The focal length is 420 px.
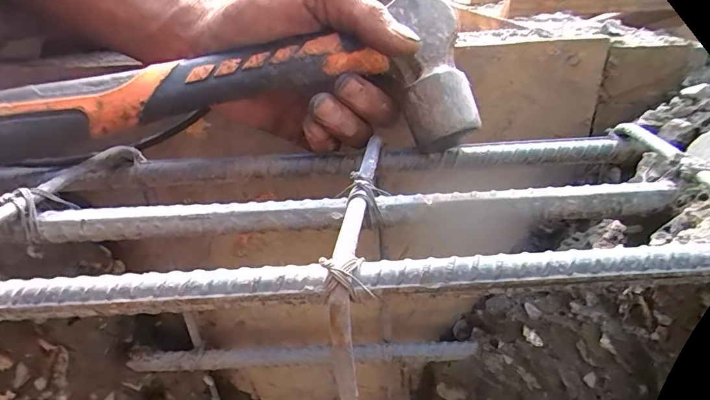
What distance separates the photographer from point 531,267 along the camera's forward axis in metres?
0.15

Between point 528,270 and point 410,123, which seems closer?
point 528,270

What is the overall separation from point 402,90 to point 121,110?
14.6 cm

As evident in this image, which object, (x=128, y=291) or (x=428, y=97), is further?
(x=428, y=97)

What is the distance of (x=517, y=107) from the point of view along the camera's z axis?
30.2 centimetres

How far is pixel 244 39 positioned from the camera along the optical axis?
0.22 metres

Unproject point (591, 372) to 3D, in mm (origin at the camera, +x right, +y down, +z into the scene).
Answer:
(140, 102, 252)

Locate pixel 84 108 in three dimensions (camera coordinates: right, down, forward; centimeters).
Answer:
(-13.2, -4.5, 20.8)

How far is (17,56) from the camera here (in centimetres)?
29.8

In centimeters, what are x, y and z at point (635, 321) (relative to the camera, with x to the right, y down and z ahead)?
(14.0, 6.1, 21.2)

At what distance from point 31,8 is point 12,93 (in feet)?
0.44

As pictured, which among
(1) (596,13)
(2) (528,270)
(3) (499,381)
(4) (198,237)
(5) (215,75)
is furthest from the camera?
(1) (596,13)

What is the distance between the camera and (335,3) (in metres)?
0.22

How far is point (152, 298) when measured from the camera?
151 millimetres

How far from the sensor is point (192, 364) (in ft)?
1.10

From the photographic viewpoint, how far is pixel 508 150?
0.834ft

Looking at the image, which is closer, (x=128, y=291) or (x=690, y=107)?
(x=128, y=291)

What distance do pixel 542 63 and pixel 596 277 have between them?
0.18 meters

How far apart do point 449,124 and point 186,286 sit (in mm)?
149

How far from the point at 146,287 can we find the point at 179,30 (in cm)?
15.2

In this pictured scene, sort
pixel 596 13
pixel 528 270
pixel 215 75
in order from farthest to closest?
pixel 596 13
pixel 215 75
pixel 528 270

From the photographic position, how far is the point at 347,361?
15.4 cm

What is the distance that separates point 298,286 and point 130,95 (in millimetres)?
140
